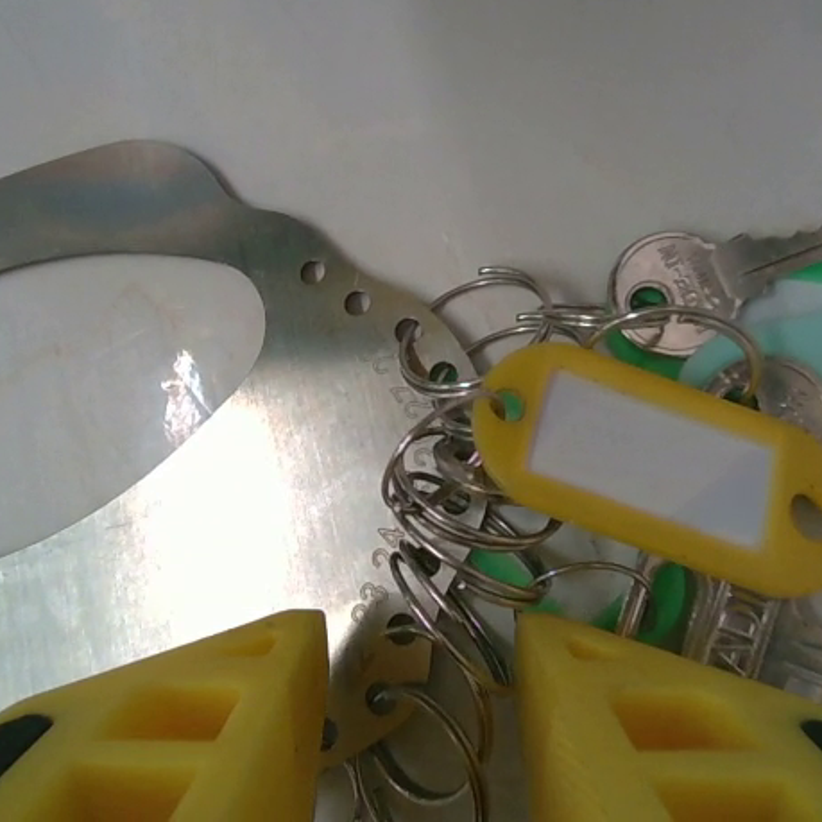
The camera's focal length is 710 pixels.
1. A graduated filter darkens the photo progressively toward its top edge. Which of the yellow tag near column 625, row 453 or the small silver key near column 674, row 267 gets darkened more? Return JSON.
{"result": "the small silver key"}
2. Placing a thin print of this photo face down on a lightbox and looking down through the paper, which side would the small silver key near column 674, row 267 appear on: right or left? Return JSON.
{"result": "left"}
3. I want a half-size crop that excludes the small silver key near column 674, row 267. Which half do I discard, right or left? Return JSON.
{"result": "right"}
4. Tearing strips off a print of this image starting at its bottom, which of the small silver key near column 674, row 267 or the yellow tag near column 625, row 453 is torn away first? Return JSON.
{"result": "the yellow tag"}
